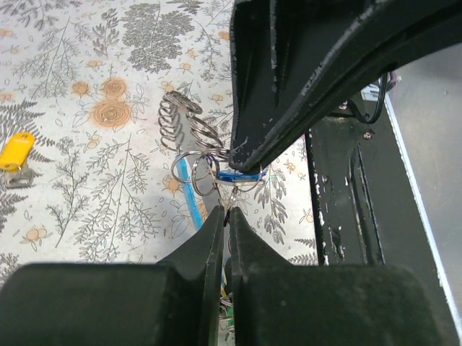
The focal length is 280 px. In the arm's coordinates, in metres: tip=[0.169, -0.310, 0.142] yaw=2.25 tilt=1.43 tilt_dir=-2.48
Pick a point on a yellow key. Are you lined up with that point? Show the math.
Yellow key: at (18, 147)
Going straight down, the gripper lands at: (209, 268)
Error right in the image ≈ -0.202 m
Error up in the image ≈ 0.111 m
Image right, in the arm's axes = (cos(yaw), sin(yaw)) = (cos(2.25), sin(2.25)) = (-0.628, 0.778)
Image up, in the arm's axes = (-sin(yaw), cos(yaw)) = (-0.778, -0.628)
Move = error right × image right + error up × image up = -0.202 × (-0.628, 0.778) + 0.111 × (-0.778, -0.628) = (0.040, -0.227) m
Target = tip + move = (0.169, -0.310) + (0.040, -0.227) = (0.209, -0.537) m
Distance to move = √(0.040² + (-0.227)²) = 0.230 m
Lined up (within 0.02 m)? 0.230 ≥ 0.02, so no
